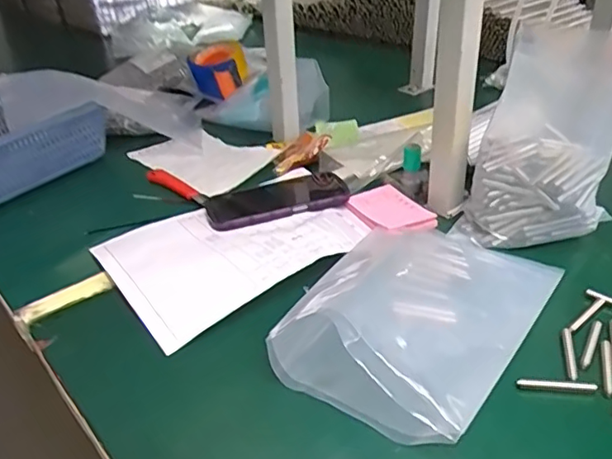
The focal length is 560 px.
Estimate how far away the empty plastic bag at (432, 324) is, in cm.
49.9
